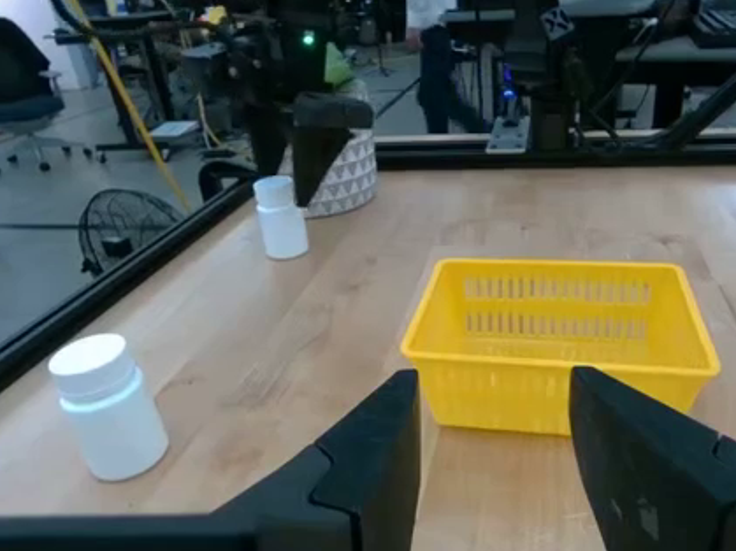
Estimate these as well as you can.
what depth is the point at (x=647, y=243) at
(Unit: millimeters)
Around 488 millimetres
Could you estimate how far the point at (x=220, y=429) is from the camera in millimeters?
Around 345 millimetres
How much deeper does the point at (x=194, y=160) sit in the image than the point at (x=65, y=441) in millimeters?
Around 3566 millimetres
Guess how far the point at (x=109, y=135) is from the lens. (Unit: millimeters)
Around 4254 millimetres
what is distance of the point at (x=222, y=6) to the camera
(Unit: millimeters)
Around 455 millimetres
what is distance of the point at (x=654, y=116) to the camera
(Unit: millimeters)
Around 1094 millimetres
